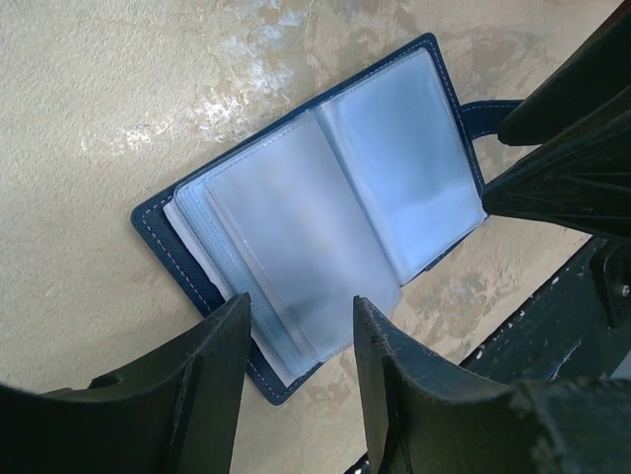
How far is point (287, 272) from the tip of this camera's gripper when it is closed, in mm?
16

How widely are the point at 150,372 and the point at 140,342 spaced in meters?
0.075

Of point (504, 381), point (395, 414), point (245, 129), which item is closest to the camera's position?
point (395, 414)

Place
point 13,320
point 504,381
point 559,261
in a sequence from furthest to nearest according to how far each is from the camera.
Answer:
point 559,261 > point 504,381 > point 13,320

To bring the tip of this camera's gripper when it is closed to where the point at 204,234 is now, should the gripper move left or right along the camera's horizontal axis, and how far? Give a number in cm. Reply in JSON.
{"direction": "left", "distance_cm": 3.5}

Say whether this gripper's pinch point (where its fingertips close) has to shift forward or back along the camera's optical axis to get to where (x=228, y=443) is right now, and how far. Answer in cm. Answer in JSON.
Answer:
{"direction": "back", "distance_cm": 4.0}

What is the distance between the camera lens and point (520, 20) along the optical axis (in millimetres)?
231

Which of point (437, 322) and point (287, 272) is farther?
point (437, 322)

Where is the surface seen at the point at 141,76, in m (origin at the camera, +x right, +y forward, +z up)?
(-0.064, 0.134, 0.058)

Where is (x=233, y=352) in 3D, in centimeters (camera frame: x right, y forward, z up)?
(-2.6, 11.4, -3.3)

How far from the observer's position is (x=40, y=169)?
0.123 metres

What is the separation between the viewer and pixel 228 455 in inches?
4.28

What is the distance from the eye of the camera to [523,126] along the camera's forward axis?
189 mm

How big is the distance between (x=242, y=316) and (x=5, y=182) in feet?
0.278

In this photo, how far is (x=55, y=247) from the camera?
12.7cm

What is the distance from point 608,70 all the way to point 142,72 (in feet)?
0.600

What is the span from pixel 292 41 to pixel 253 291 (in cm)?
10.5

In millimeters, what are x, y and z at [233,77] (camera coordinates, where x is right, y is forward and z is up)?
(-35, 150, 64)

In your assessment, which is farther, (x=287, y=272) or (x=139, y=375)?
(x=287, y=272)

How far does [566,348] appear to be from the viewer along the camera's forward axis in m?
0.291

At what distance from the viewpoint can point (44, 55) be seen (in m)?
0.120

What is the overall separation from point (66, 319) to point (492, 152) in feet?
0.756

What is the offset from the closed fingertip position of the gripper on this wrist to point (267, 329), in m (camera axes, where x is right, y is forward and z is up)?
(-0.014, 0.010, -0.012)

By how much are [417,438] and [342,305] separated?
116mm

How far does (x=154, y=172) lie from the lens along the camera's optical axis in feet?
0.458

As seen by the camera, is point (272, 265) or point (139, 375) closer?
point (139, 375)

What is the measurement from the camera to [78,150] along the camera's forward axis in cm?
12.7
